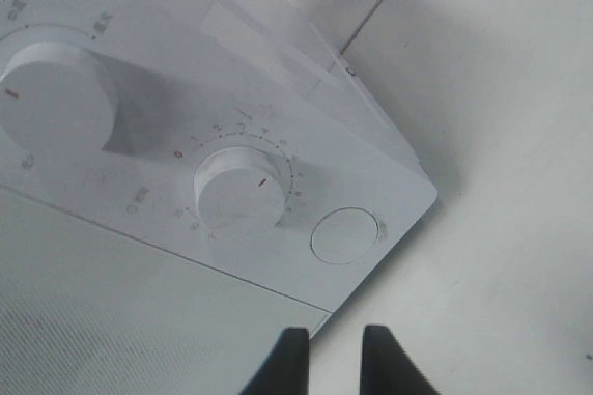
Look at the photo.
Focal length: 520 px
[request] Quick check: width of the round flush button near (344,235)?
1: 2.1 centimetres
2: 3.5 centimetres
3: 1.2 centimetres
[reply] 2
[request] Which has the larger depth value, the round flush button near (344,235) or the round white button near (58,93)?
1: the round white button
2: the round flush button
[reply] 2
